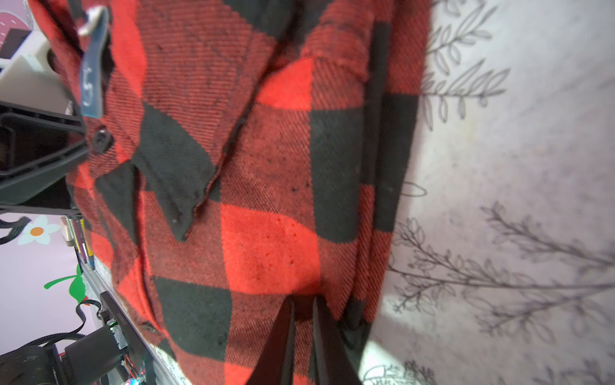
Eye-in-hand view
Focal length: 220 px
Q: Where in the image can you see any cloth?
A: column 266, row 200
